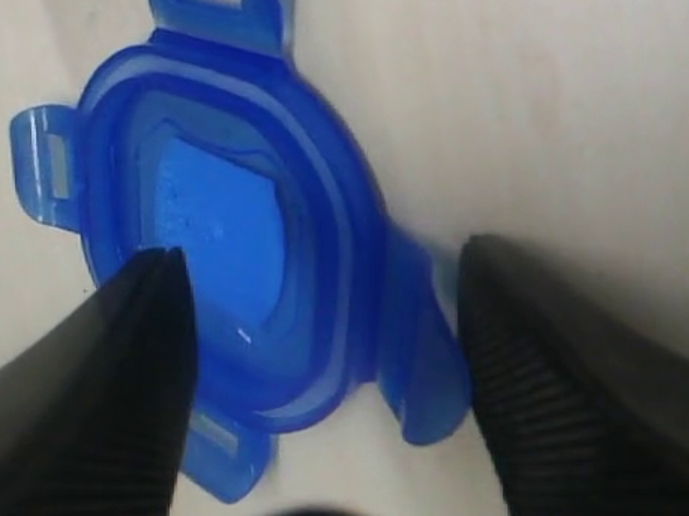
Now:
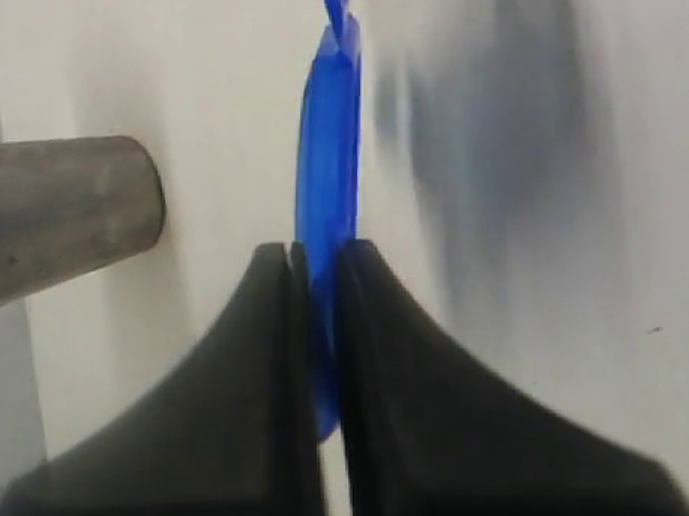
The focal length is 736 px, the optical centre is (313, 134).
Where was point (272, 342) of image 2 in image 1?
on the gripper
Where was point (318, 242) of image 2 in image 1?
on the gripper
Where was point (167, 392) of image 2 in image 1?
on the gripper
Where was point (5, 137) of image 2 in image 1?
out of view
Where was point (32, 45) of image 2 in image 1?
out of view
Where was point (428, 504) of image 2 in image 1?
on the gripper
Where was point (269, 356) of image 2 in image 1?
on the gripper
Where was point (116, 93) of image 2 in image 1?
out of view
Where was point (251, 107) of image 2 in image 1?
out of view
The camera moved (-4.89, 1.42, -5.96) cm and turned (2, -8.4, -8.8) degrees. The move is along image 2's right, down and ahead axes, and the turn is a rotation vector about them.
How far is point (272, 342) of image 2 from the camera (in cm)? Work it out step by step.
In image 1: it moves with the camera, so can't triangulate
Depth ≈ 8.4 cm
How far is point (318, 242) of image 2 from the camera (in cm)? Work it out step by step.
In image 1: it moves with the camera, so can't triangulate
Depth ≈ 11.4 cm
